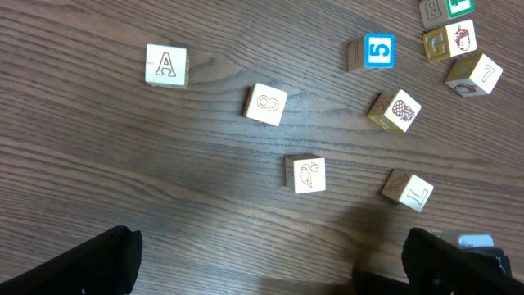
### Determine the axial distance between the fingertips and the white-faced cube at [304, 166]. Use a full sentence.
The along-axis distance from the fingertips to the white-faced cube at [304, 166] works out to 13.6 cm.

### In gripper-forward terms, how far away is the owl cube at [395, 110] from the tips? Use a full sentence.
The gripper's remaining advance to be level with the owl cube at [395, 110] is 17.0 cm.

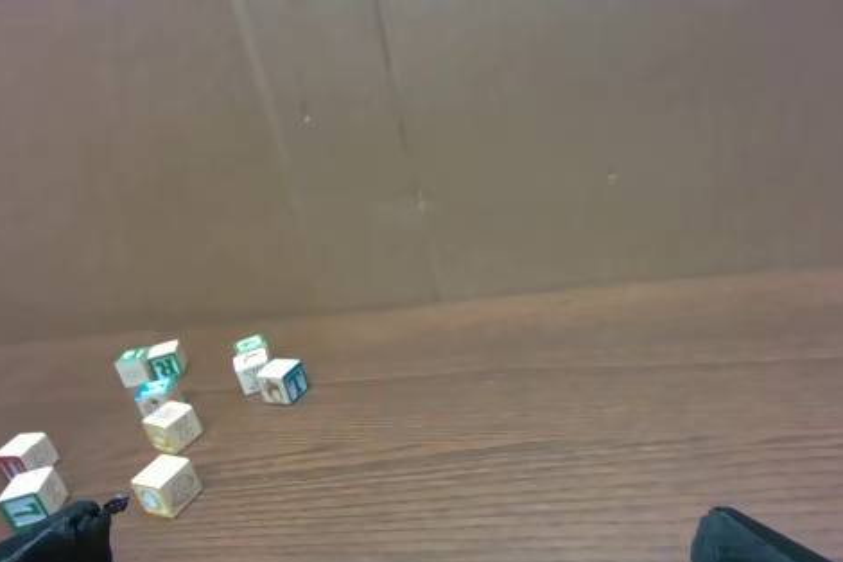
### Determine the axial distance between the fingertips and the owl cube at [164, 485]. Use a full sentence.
The along-axis distance from the fingertips to the owl cube at [164, 485] works out to 24.2 cm.

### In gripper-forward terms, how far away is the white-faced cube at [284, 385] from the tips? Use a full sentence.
The gripper's remaining advance to be level with the white-faced cube at [284, 385] is 36.5 cm.

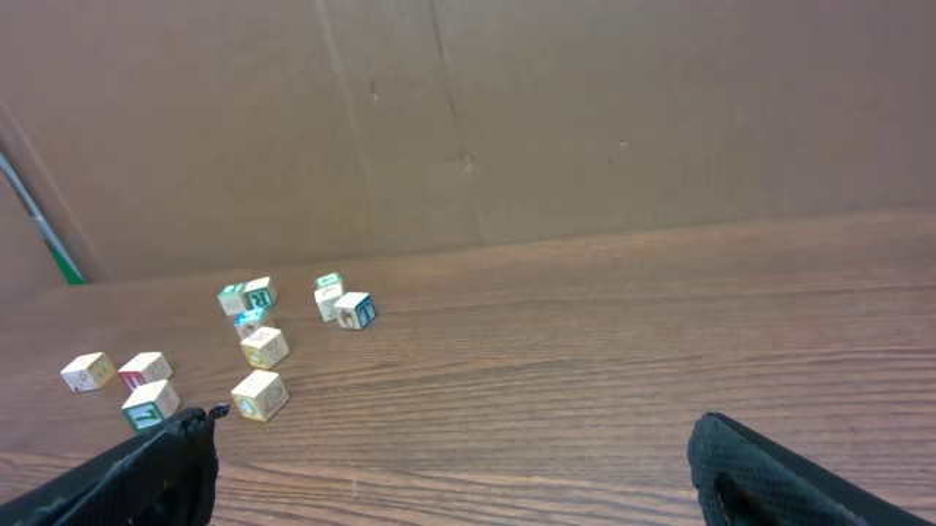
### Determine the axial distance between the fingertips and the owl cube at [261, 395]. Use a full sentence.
The along-axis distance from the fingertips to the owl cube at [261, 395] works out to 24.4 cm.

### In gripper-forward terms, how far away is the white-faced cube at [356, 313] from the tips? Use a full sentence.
The gripper's remaining advance to be level with the white-faced cube at [356, 313] is 36.6 cm.

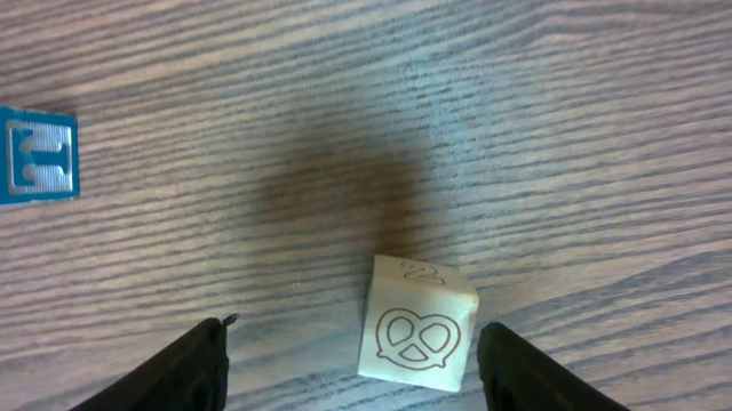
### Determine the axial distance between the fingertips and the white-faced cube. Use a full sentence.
The along-axis distance from the fingertips to the white-faced cube works out to 1.1 cm.

